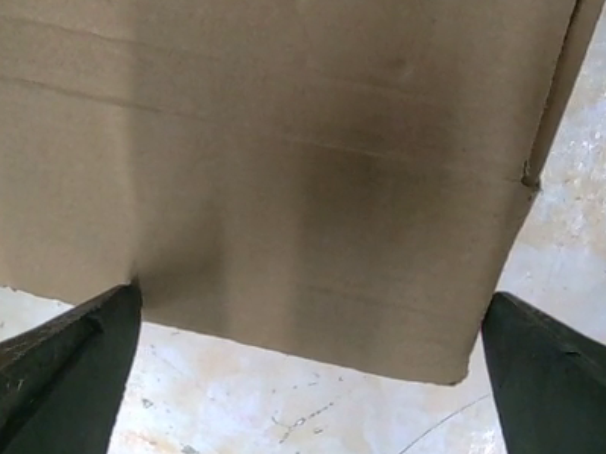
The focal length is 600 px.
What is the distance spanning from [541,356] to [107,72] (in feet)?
0.336

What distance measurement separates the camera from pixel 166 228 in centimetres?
13.7

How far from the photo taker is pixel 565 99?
0.372ft

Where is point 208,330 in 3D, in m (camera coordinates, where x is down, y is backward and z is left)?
(0.026, -0.149, 0.023)

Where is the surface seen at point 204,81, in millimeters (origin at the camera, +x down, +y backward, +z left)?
(-29, -120, 20)

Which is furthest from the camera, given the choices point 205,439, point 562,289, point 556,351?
point 205,439

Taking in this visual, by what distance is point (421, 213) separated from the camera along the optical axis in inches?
4.92

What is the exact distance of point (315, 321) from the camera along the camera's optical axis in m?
0.142

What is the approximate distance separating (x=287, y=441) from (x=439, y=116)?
0.174 metres

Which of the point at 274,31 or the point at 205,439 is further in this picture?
the point at 205,439

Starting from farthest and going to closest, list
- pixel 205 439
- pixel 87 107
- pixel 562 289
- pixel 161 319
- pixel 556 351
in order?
pixel 205 439
pixel 562 289
pixel 161 319
pixel 87 107
pixel 556 351

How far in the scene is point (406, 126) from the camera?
117 millimetres

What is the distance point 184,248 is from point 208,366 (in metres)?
0.114

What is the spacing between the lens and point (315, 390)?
0.233 metres

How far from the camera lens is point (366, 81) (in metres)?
0.115

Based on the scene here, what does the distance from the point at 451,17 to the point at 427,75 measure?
11 millimetres

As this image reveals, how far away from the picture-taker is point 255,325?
5.72 inches

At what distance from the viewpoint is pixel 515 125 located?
115 millimetres

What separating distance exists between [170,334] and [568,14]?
18.5 centimetres

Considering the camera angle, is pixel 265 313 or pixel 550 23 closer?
pixel 550 23

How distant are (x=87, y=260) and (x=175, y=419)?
5.18 inches

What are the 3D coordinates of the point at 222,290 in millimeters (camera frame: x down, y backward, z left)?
(15, -142, 19)

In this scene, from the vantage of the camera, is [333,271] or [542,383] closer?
[542,383]
